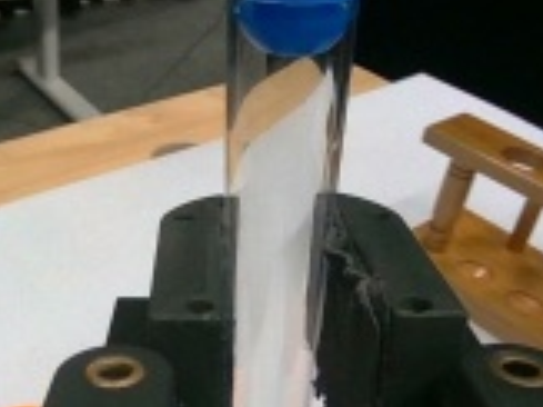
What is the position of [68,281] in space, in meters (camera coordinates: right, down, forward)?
(-0.103, 0.040, 0.357)

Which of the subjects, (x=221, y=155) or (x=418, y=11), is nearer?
(x=221, y=155)

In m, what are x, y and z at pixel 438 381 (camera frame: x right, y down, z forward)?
(0.017, 0.019, 0.077)

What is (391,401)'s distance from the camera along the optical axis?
0.077 metres

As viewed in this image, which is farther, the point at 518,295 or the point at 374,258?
the point at 518,295

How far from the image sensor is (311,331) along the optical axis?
0.084 metres

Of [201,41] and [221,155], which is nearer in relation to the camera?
[221,155]

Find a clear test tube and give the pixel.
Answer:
[284, 248]

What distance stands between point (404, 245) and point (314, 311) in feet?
0.051

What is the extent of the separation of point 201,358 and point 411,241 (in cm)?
3.1

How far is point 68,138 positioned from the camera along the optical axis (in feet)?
1.693

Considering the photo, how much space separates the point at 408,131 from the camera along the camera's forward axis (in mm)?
553

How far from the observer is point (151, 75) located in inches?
80.25

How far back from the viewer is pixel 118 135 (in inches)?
20.85

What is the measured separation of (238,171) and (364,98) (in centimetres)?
52.8

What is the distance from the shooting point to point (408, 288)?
80 millimetres

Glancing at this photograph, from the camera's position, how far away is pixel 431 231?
0.400 m
